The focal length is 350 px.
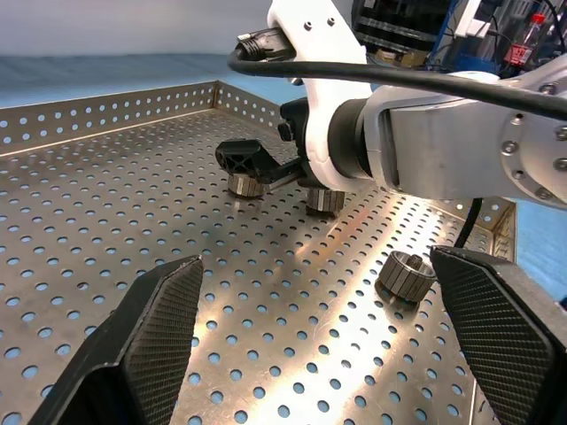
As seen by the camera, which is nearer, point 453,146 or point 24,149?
point 453,146

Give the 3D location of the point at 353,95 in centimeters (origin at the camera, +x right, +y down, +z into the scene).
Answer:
(4.1, -7.1, 20.4)

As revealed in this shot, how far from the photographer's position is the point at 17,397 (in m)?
0.151

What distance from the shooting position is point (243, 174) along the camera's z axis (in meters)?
0.258

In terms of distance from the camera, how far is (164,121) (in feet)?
1.330

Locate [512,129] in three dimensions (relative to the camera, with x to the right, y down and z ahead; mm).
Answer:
(88, -33, 133)

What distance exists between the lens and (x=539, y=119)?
12.4cm

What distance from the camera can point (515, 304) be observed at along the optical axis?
6.9 cm

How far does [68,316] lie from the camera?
18.8 centimetres

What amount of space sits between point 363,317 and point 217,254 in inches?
4.28

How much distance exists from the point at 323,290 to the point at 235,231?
0.271 feet

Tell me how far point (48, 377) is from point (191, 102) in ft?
1.149

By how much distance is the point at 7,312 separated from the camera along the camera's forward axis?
0.180m

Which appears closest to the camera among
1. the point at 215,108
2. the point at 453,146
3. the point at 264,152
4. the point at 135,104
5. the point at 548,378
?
the point at 548,378

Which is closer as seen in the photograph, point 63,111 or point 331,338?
point 331,338

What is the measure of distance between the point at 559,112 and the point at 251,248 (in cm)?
20.0

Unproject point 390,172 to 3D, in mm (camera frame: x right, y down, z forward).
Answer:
(54, -22, 176)

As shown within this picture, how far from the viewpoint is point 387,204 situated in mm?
354

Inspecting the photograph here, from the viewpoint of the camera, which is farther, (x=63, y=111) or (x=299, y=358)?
(x=63, y=111)

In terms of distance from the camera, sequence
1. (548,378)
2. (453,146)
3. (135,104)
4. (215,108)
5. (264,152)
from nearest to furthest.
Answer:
(548,378) → (453,146) → (264,152) → (135,104) → (215,108)

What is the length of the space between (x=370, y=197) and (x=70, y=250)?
0.266m

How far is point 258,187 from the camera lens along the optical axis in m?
0.312

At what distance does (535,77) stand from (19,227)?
293 millimetres
